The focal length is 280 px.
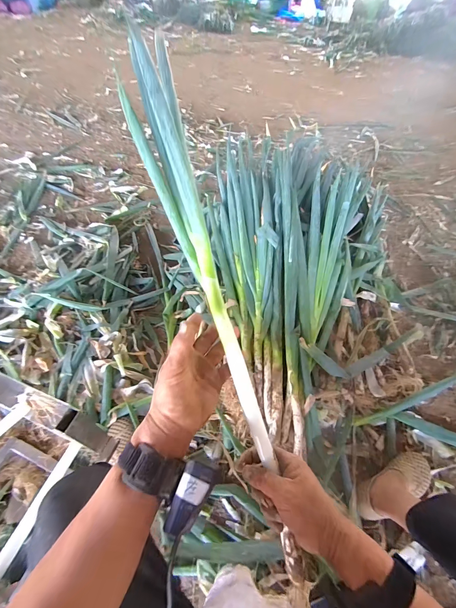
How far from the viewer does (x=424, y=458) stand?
2.529ft

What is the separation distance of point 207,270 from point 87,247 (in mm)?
1068

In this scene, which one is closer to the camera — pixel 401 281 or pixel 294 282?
pixel 294 282

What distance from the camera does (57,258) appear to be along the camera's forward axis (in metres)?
1.170

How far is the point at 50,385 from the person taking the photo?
0.850 metres

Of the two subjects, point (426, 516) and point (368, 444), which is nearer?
point (426, 516)

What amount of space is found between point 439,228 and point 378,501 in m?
1.430

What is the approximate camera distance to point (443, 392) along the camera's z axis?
939mm

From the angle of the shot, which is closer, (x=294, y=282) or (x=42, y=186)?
(x=294, y=282)

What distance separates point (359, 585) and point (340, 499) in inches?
20.17

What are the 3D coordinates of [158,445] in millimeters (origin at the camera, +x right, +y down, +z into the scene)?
(-71, 143, 279)

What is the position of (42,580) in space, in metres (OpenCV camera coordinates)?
(-0.148, 0.222, 0.222)

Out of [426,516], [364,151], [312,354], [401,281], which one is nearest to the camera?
[426,516]

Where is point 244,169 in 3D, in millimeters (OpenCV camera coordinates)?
(56, -449, 921)

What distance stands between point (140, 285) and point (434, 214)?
64.75 inches

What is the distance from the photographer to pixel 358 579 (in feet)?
0.843

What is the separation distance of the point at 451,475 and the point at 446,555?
395 millimetres

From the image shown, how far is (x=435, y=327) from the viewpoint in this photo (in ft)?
3.618

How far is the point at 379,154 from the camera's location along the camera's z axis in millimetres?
2142

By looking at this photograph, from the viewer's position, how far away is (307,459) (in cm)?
74.7

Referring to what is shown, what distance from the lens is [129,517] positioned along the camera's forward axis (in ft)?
0.833

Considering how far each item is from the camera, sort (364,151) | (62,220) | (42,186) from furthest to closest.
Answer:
1. (364,151)
2. (42,186)
3. (62,220)

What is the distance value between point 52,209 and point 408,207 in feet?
6.433
